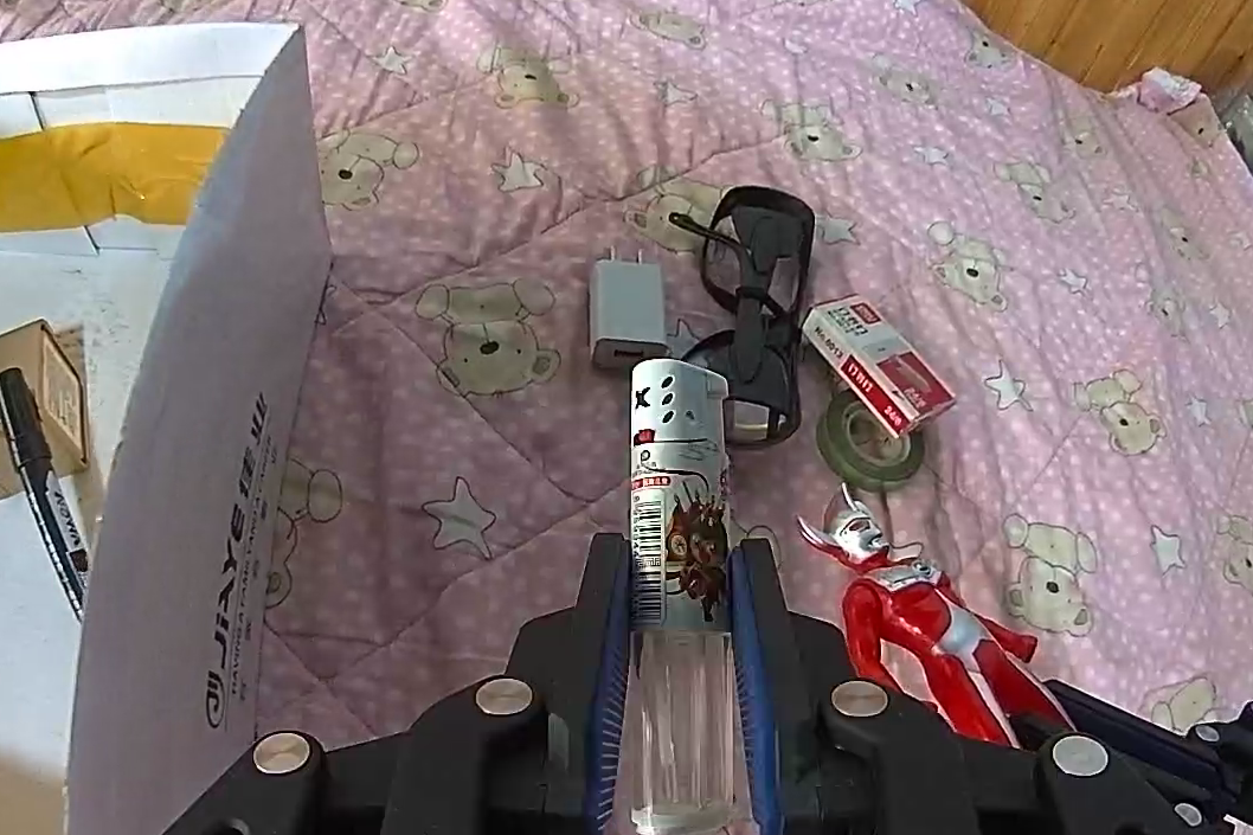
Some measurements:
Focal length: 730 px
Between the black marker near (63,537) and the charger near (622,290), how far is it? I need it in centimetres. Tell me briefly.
Around 23.8 cm.
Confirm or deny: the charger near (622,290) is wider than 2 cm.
Yes
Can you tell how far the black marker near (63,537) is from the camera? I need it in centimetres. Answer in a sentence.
I'd estimate 16.8 cm.
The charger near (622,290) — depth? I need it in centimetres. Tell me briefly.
Close to 30.4 cm.
